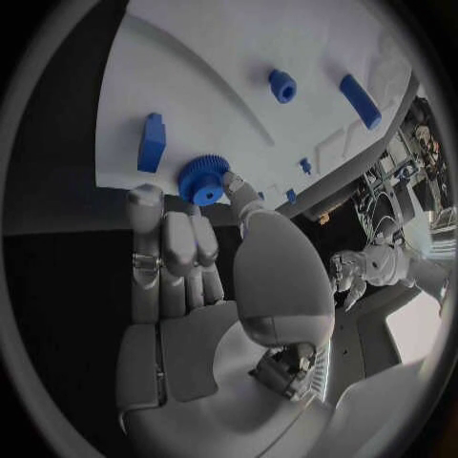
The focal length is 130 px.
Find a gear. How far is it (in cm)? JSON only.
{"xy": [202, 178], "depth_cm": 11.6}
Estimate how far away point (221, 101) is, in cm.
7.1
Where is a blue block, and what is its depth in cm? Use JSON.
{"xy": [152, 140], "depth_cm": 5.4}
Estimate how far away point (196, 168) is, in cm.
10.8
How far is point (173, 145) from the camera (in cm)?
9.0
